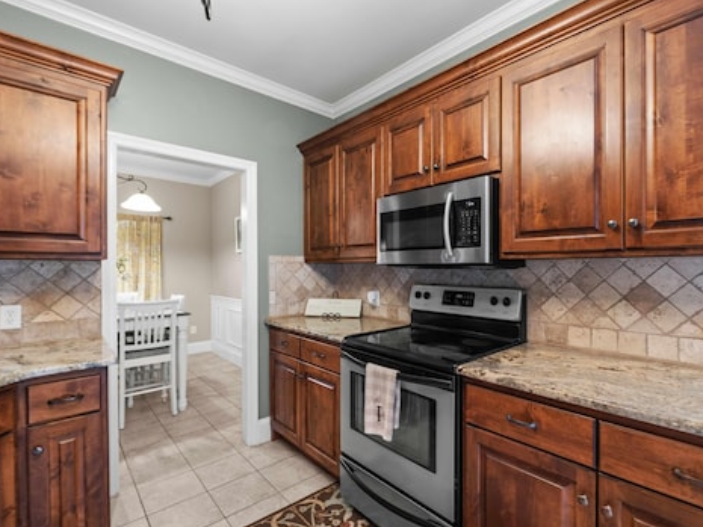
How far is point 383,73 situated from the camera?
2788 mm

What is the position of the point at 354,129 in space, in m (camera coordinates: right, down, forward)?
(0.04, -0.90, 2.54)

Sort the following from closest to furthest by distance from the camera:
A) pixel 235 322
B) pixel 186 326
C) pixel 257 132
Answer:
pixel 257 132 < pixel 186 326 < pixel 235 322

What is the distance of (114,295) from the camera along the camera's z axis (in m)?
2.35

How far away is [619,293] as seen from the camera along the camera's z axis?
156 cm

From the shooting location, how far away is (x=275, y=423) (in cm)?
284

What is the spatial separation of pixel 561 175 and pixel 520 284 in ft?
2.22

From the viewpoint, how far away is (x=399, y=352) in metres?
1.68

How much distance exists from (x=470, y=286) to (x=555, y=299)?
49 cm

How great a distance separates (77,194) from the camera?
1944 mm

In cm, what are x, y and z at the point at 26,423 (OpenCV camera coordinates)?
(-124, 63, 157)

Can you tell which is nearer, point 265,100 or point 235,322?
point 265,100

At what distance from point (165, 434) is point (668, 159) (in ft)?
11.9

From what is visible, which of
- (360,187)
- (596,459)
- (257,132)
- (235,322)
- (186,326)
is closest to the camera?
(596,459)

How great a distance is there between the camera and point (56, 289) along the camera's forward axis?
87.3 inches

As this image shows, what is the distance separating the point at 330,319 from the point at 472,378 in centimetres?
164

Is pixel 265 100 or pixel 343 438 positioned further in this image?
pixel 265 100

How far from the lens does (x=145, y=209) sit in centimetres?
469

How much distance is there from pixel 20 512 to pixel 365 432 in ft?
4.53

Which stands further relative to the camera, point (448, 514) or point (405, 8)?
point (405, 8)

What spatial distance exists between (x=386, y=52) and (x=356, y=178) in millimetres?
868

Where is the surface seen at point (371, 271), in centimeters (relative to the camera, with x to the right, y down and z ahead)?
(18, 6, 294)

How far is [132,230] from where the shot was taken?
219 inches
